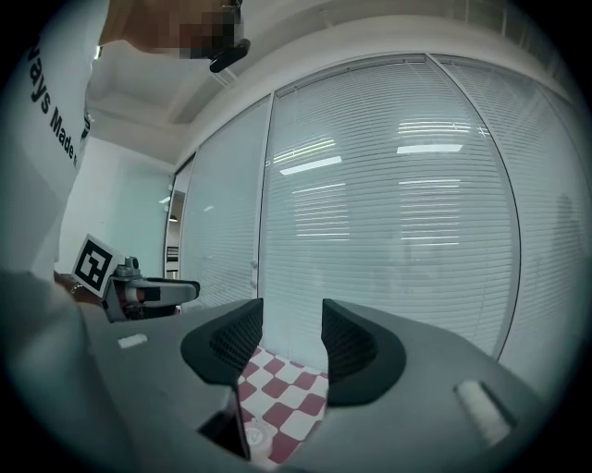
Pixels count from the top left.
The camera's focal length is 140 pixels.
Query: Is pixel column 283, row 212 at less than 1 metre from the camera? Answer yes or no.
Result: Yes.
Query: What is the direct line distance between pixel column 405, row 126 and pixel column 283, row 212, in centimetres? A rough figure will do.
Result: 66 centimetres.
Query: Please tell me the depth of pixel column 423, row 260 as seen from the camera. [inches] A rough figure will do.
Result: 14 inches.
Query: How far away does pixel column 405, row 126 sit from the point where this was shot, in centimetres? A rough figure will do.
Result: 40 centimetres.
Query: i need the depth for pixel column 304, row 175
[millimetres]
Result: 601 millimetres.
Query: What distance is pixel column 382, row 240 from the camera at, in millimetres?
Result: 428 millimetres.
